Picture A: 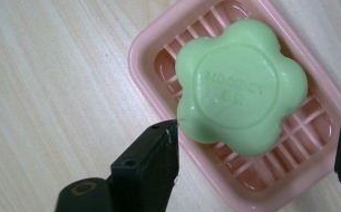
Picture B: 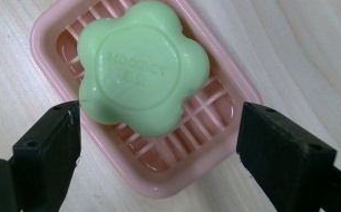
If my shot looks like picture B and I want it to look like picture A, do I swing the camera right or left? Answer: left
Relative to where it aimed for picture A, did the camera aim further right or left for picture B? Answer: right
